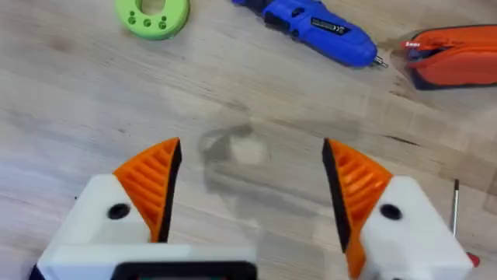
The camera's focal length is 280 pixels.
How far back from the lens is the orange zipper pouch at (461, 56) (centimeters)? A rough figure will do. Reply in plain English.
Roughly 32 centimetres from the viewpoint.
